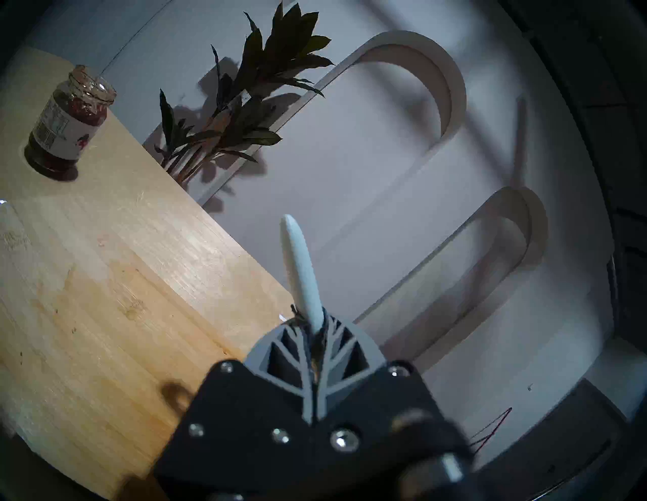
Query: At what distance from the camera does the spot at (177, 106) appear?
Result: 4.4 feet or so.
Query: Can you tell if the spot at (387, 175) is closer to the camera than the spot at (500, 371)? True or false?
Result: true
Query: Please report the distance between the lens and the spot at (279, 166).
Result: Roughly 5.4 feet.
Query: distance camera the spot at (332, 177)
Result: Approximately 5.5 feet.
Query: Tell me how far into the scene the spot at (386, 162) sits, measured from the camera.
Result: 5.5 feet from the camera.
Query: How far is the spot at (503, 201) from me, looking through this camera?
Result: It's about 6.0 feet away.
